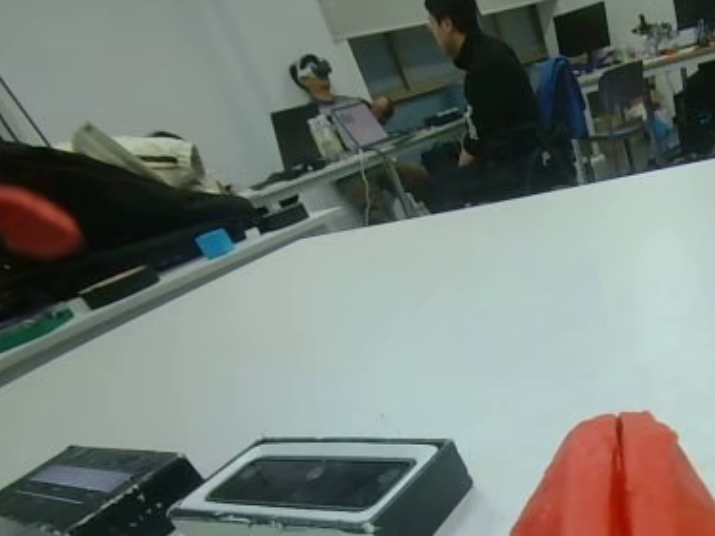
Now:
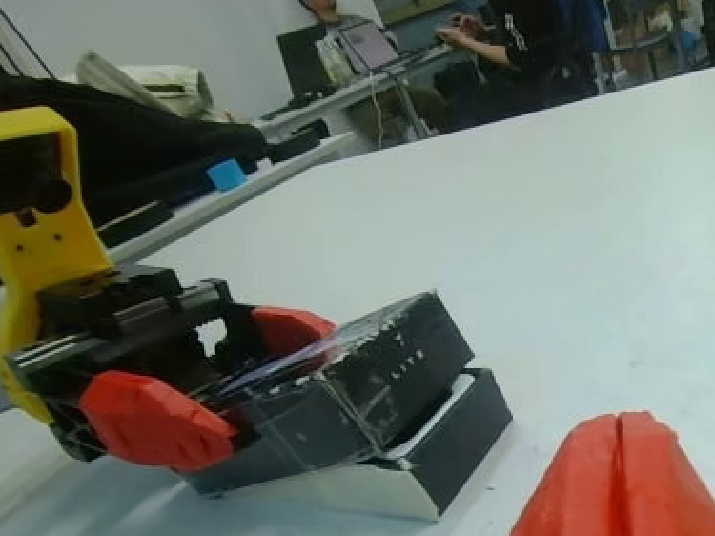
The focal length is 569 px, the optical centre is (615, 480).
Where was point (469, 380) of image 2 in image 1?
[433, 450]
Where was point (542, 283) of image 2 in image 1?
[510, 357]
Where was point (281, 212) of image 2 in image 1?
[267, 281]
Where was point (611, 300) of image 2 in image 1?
[571, 375]
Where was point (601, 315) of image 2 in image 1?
[561, 389]
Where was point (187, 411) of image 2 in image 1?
moved
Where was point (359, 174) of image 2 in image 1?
[345, 248]
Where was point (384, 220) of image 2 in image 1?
[366, 293]
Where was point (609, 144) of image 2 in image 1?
[578, 230]
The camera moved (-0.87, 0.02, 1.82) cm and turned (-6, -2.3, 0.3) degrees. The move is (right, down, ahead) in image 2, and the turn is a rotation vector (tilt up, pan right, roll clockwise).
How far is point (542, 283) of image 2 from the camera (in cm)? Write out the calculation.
Same point in image 1: (510, 357)
Lens distortion: small
Corrected for the turn = (510, 357) rotated by (6, 2.3, -0.3) degrees = (530, 295)
Parallax in x = 530 - 542 = -12 px
Pixels from centre = 530 - 615 = -85 px
Depth = (focal length * move right - pixels from centre * move ahead) / parallax = (569 * (-0.87) - (-85) * 1.82) / (-12) = (-495.03 - (-154.7)) / (-12) = -340.33 / (-12) = 28.4 cm
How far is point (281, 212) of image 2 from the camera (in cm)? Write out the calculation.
Same point in image 1: (267, 281)
Lens distortion: small
Corrected for the turn = (267, 281) rotated by (6, 2.3, -0.3) degrees = (282, 219)
Parallax in y = 219 - 212 = 7 px, too small to triangulate
Depth by eye: about 66.0 cm
